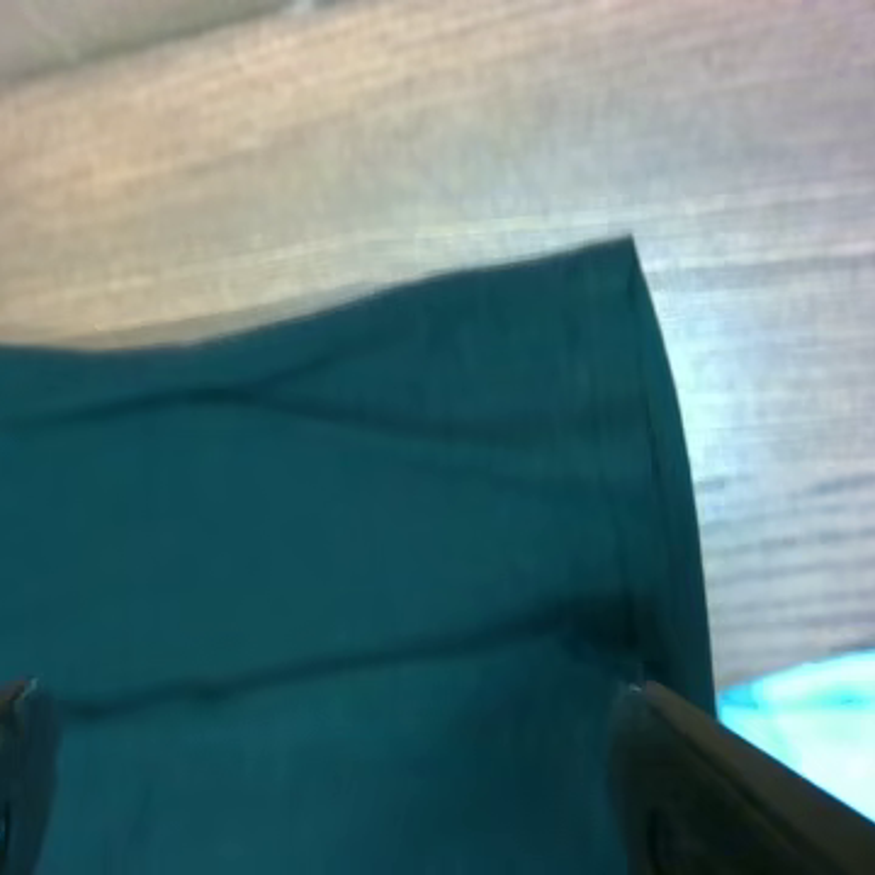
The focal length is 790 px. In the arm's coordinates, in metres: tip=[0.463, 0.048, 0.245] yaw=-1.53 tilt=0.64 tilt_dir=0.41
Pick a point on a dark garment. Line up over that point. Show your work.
Dark garment: at (317, 533)
Spot straight below the gripper: (485, 612)
Error right in the picture ~ -0.075 m
Error up in the picture ~ 0.033 m
Picture right, in the arm's axes = (cos(yaw), sin(yaw)) = (cos(-1.53), sin(-1.53)) = (0.041, -0.999)
Picture up, in the arm's axes = (-sin(yaw), cos(yaw)) = (0.999, 0.041)
Move = error right * picture right + error up * picture up = -0.075 * (0.041, -0.999) + 0.033 * (0.999, 0.041) = (0.030, 0.076) m
Target = tip + move = (0.463, 0.048) + (0.030, 0.076) = (0.493, 0.124) m
Length of the move = sqrt(0.030**2 + 0.076**2) = 0.082 m
Lined up already (within 0.02 m)? 0.082 >= 0.02, so no
